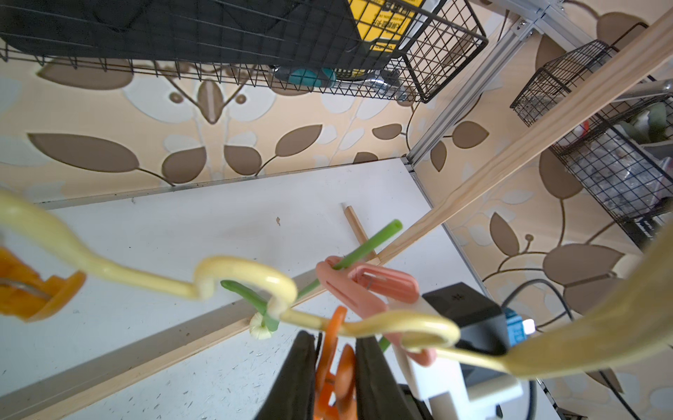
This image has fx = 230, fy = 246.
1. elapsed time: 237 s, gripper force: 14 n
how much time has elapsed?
237 seconds have elapsed.
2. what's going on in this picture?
a pale yellow cord with colourful pegs on it runs across the view close to the camera, with a white surface, wire baskets and leaf-patterned wallpaper behind it.
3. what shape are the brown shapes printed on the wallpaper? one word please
leaf
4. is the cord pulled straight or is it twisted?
it's twisted, with a few curvy bends in it.
